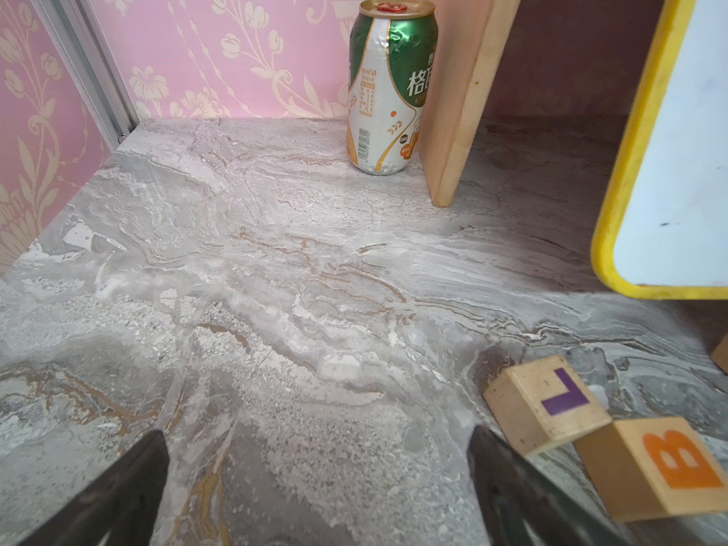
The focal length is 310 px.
Q1. Which side should I shove the block located at 654,471 from, right or left, so it slides out of the frame across the more distant side edge?
A1. Right

Q2. If the image were rotated by two quarter turns, would the block located at 654,471 sit on the right or left?
A2. Left

